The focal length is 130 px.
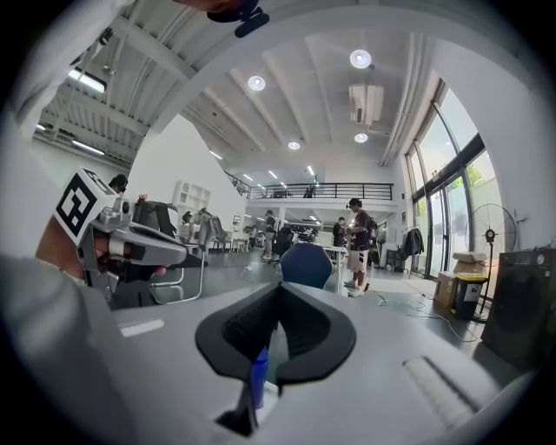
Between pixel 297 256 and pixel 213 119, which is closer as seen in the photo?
pixel 297 256

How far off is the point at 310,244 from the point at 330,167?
5885mm

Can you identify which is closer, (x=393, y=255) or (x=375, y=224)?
(x=375, y=224)

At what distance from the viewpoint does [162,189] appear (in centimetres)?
255.4

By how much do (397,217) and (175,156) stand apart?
755.9 centimetres

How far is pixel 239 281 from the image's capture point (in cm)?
203.4

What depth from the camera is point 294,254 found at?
44.52 inches

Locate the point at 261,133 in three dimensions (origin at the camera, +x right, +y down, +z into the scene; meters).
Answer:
(-0.945, -4.503, 6.056)

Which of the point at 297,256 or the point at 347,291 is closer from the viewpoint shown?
the point at 297,256

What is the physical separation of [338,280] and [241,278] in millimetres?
1636

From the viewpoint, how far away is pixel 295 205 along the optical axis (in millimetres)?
6135

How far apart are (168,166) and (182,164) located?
37.7cm

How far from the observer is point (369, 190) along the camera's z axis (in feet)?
16.28

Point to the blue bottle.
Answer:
(258, 375)

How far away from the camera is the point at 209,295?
138.7 cm

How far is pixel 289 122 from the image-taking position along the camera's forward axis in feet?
17.09

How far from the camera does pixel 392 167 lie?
4.37 metres

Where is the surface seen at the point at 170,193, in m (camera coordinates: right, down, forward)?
(-2.798, -0.686, 2.754)
